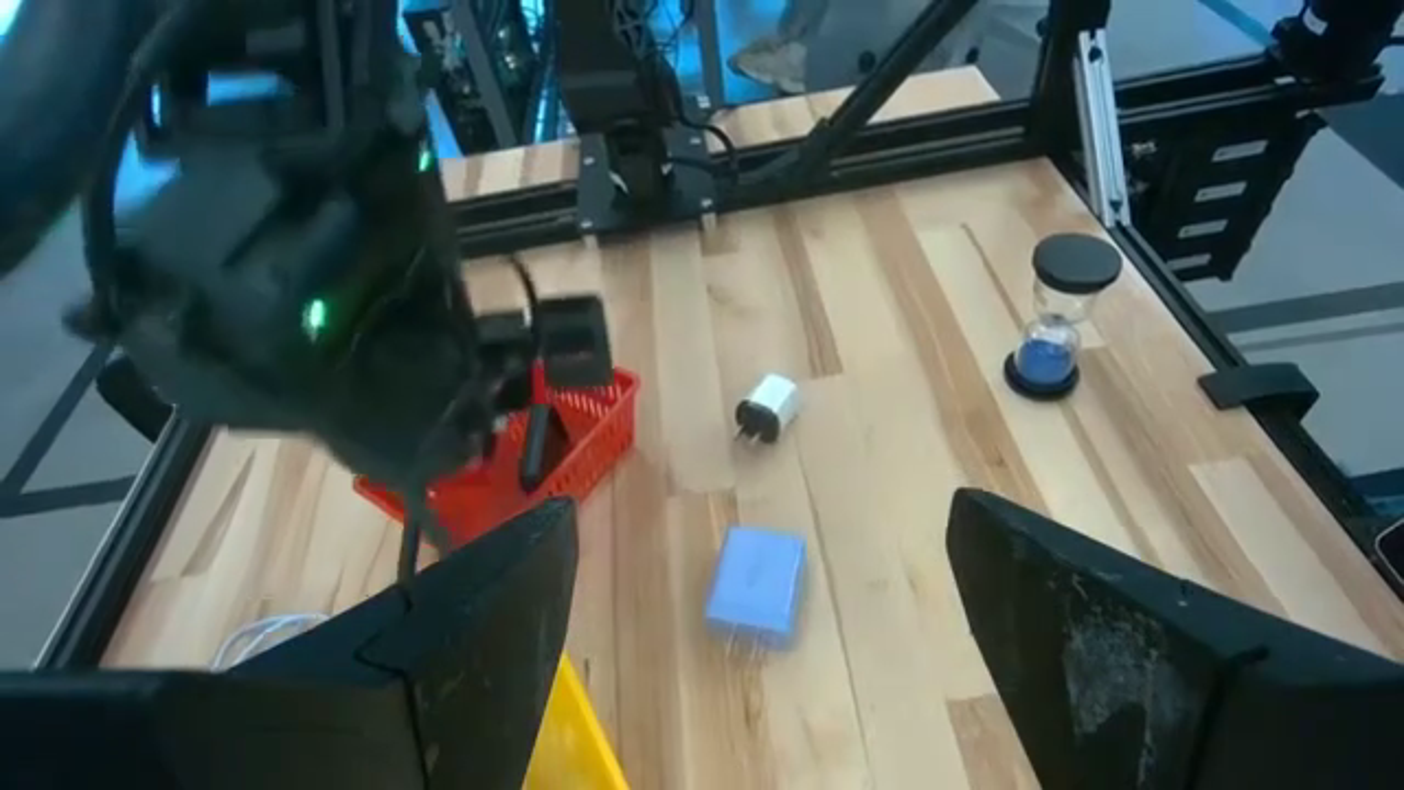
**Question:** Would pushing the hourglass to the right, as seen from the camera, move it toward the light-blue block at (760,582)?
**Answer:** no

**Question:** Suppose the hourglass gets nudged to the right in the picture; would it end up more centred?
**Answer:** no

